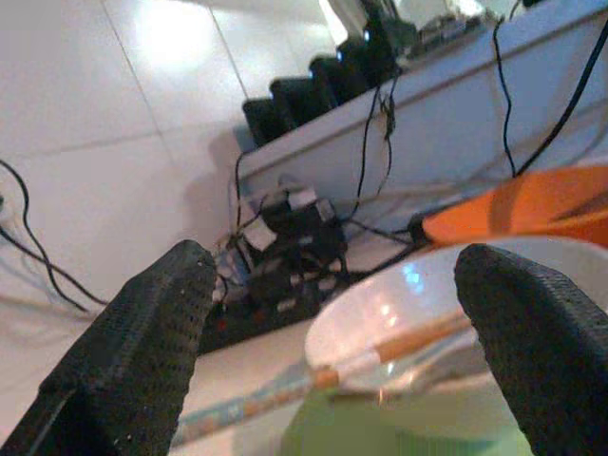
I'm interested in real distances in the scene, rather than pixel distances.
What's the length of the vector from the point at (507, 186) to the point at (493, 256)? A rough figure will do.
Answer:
around 39 centimetres
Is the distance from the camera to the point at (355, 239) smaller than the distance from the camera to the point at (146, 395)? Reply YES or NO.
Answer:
NO
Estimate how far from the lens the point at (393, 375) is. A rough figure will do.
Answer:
around 23 centimetres
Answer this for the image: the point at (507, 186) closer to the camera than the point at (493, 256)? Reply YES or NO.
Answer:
NO
